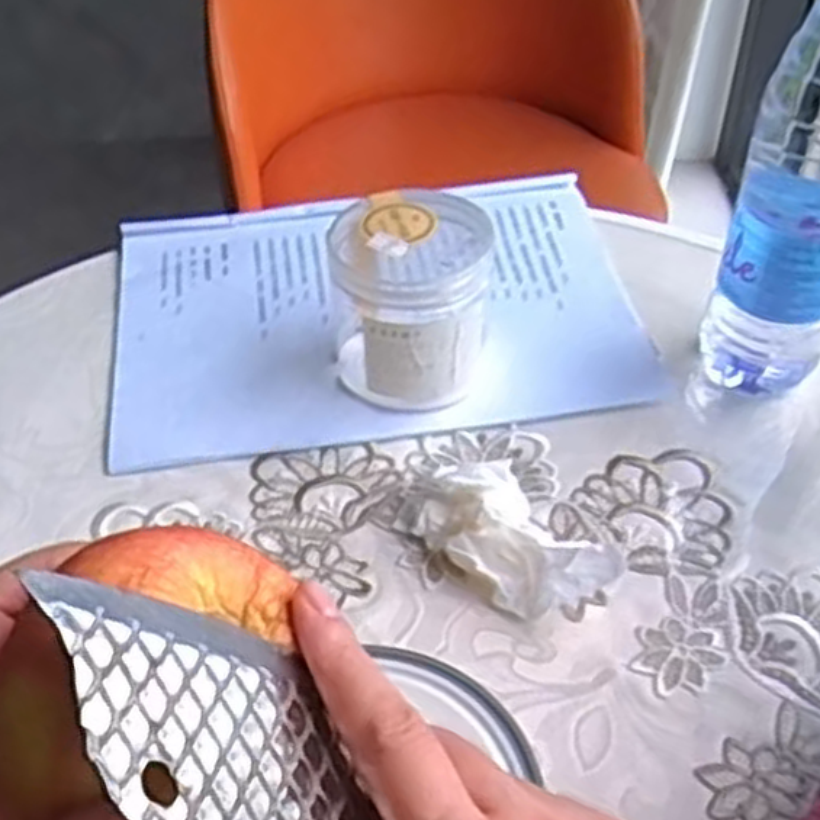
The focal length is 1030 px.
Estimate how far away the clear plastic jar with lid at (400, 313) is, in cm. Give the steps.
Endpoints: (410, 189), (410, 411)
Physical span ≈ 11.4 cm
Span in the image = 411 − 189 = 222 px
Depth = focal length × physical span / span in the image = 1030 × 11.4 / 222 = 52.9 cm
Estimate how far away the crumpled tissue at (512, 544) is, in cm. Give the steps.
Endpoints: (430, 474), (588, 600)
Physical span ≈ 9.1 cm
Span in the image = √((588 − 430)² + (600 − 474)²) = 202 px
Depth = focal length × physical span / span in the image = 1030 × 9.1 / 202 = 46.4 cm
